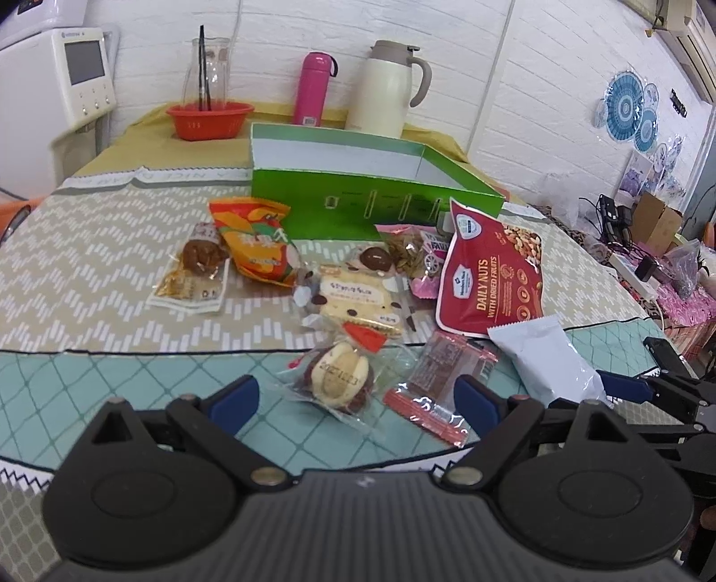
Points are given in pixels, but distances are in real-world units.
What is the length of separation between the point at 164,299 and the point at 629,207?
178.4cm

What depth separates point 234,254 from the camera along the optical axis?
227mm

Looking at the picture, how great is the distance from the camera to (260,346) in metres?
0.199

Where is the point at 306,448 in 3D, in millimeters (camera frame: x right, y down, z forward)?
(-31, 77, 155)

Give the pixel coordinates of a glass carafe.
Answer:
(208, 74)

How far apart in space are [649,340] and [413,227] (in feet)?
1.123

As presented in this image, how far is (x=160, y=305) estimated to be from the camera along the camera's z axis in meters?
0.202

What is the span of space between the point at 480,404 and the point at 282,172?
0.757 ft

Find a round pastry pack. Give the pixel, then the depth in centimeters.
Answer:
[340,381], 15.8 centimeters

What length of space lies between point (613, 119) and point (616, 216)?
15.29 inches

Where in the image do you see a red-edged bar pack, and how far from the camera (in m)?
(443, 385), 0.198 m

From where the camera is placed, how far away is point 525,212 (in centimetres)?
57.9

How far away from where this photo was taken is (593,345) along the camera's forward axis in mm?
287

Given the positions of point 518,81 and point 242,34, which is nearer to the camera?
point 242,34

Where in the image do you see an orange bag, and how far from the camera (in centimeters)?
(260, 246), 23.9 centimeters

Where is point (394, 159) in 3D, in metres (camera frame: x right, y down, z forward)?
(0.042, -0.218, 0.495)

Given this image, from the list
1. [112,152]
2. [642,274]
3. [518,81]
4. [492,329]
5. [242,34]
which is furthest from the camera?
[518,81]

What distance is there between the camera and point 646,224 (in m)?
1.103

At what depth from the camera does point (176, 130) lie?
51.1cm

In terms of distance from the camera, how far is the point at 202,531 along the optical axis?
4.0cm

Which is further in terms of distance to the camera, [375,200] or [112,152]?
[112,152]

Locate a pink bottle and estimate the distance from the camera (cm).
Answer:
(313, 87), 59.8 cm

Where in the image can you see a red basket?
[210,119]
